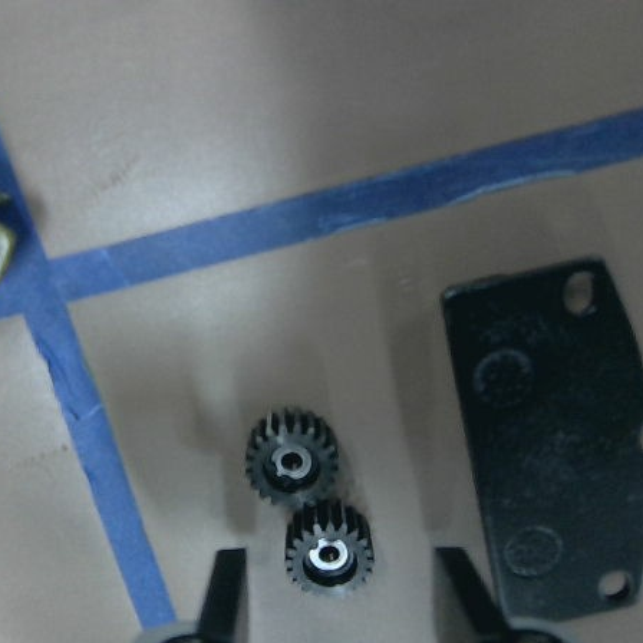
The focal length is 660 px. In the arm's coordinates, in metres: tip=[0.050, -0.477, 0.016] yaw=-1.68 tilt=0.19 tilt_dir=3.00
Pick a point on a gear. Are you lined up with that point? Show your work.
Gear: at (330, 546)
Going straight down, the gripper lands at: (339, 579)
Gap right in the image ≈ -0.002 m
Gap up in the image ≈ 0.008 m
Image right, in the arm's axes = (cos(yaw), sin(yaw)) = (cos(-1.68), sin(-1.68)) = (-0.109, -0.994)
Image up, in the arm's axes = (-sin(yaw), cos(yaw)) = (0.994, -0.109)
Move = gap right × image right + gap up × image up = -0.002 × (-0.109, -0.994) + 0.008 × (0.994, -0.109) = (0.008, 0.001) m
New position = tip + move = (0.050, -0.477) + (0.008, 0.001) = (0.058, -0.476) m
Distance to move = √(0.008² + 0.001²) = 0.008 m
Lined up (within 0.02 m)? 0.008 < 0.02, so yes
